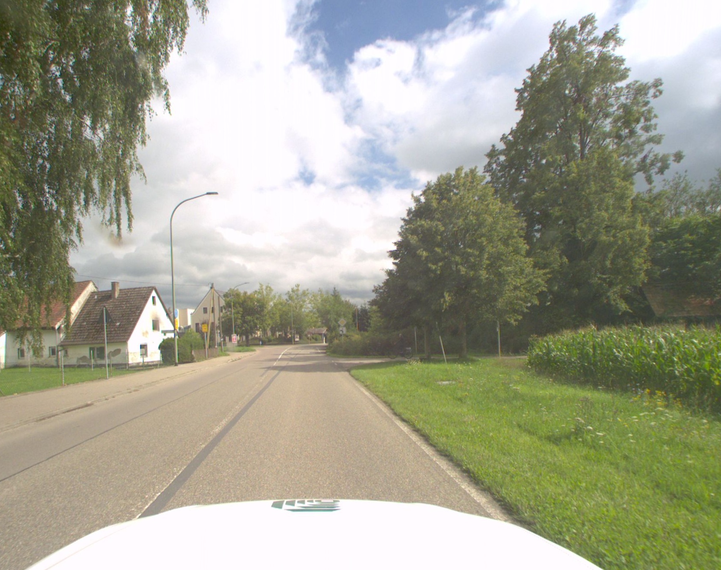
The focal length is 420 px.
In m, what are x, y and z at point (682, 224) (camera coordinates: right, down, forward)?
(21.71, -3.77, 33.16)

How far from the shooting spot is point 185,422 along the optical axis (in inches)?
288

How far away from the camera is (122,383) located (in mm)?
13879

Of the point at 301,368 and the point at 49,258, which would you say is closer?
the point at 49,258

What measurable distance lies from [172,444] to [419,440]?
370 centimetres

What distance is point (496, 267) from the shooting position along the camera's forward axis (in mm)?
21650

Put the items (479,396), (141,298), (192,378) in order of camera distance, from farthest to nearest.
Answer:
(141,298) → (192,378) → (479,396)

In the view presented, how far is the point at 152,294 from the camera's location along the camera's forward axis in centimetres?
3809

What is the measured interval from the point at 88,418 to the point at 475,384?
10.1m

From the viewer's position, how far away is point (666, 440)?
242 inches

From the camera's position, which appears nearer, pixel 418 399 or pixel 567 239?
pixel 418 399

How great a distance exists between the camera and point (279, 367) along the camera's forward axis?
2334 cm

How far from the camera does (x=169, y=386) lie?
13.7m

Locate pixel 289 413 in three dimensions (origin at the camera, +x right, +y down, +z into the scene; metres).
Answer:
(-1.50, 2.66, 8.40)

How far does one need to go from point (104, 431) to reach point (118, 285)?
37271mm

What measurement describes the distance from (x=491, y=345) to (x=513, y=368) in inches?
585

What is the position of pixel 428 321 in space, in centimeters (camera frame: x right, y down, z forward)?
(365, 216, 2437)

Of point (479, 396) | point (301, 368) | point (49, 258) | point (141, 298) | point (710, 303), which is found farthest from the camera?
point (141, 298)

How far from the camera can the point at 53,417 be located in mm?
7838

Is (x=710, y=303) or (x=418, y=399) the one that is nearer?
(x=418, y=399)

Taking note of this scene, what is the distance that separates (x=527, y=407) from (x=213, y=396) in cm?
795

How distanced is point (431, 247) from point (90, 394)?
16005 millimetres

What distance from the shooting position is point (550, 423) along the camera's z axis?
6998mm
